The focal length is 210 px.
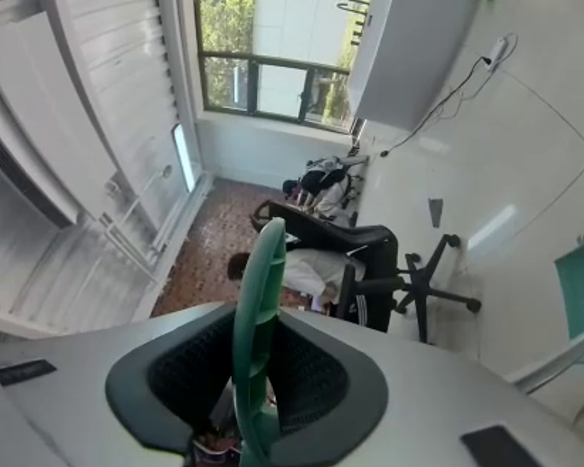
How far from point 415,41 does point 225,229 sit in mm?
5390

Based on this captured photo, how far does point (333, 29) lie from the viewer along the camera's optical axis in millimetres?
3170

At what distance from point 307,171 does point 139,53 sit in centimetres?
394.3

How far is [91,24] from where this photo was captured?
1.244 meters

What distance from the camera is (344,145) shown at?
4.965m

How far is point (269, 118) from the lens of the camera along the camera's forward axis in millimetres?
5010

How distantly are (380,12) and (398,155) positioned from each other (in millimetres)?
1931

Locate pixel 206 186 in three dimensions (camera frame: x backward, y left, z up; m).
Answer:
(-6.080, 2.555, 1.383)

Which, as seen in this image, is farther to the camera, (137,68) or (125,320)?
(125,320)

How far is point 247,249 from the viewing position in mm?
5481

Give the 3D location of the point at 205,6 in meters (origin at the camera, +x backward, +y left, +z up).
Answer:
(-2.733, 1.566, 4.638)

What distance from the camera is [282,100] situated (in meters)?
4.592

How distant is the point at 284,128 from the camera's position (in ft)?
16.071

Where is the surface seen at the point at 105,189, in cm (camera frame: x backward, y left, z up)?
(-231.3, 259.2, 53.8)

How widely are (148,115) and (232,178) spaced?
331.4cm

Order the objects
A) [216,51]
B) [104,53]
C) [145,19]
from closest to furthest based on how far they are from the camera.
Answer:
1. [104,53]
2. [145,19]
3. [216,51]

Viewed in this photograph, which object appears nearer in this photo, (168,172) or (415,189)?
(415,189)

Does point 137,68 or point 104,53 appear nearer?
point 104,53

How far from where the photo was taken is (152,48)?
262.8 cm

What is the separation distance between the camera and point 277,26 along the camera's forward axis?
3.175 meters

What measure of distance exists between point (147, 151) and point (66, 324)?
3.671 metres

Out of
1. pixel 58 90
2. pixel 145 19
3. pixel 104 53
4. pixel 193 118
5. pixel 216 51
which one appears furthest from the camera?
pixel 193 118

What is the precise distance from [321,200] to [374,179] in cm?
111.6
